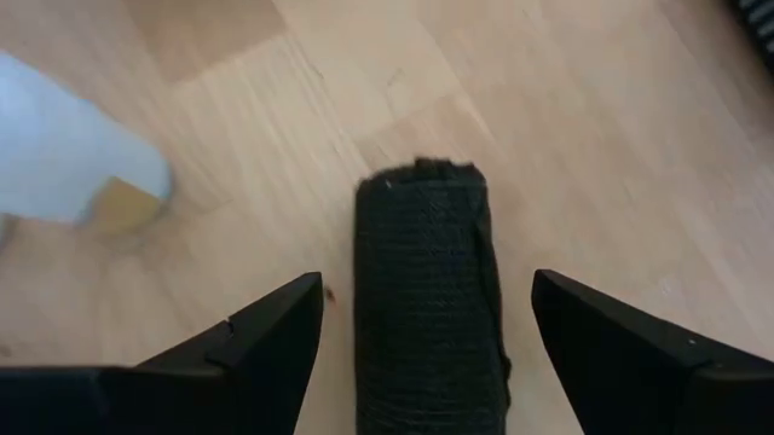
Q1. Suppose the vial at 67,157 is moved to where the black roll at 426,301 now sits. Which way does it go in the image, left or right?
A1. right

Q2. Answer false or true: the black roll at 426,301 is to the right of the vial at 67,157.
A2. true

